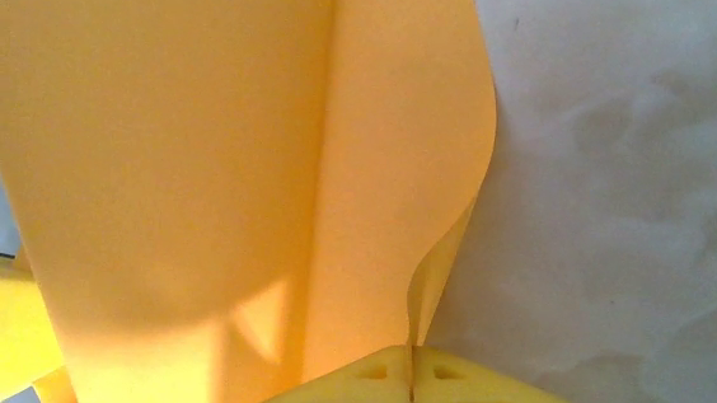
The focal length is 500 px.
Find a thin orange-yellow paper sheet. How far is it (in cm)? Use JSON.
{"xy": [247, 109], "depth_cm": 10.6}
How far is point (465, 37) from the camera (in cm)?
9.2
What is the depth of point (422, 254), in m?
0.097
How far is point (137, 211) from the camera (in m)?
0.102
